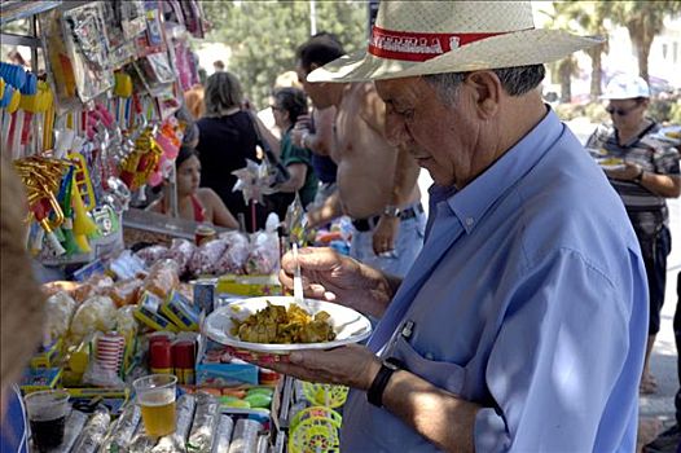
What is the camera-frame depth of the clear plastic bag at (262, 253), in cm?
422.3
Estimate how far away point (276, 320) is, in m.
2.122
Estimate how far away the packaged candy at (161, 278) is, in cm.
353.7
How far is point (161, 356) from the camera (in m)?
2.865
